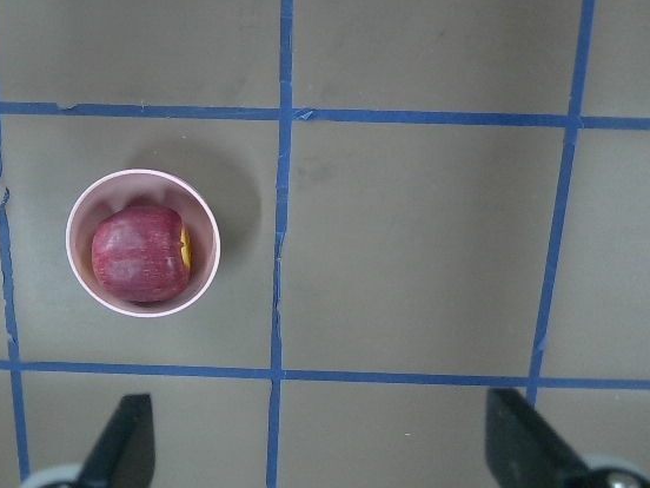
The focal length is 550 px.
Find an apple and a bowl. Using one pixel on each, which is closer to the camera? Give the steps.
Apple: at (140, 245), depth ~ 40.2 cm
Bowl: at (125, 188), depth ~ 44.8 cm
Depths: 40.2 < 44.8
Closer: apple
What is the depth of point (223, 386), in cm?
50.6
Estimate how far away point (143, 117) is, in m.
0.453
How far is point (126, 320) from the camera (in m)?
0.494
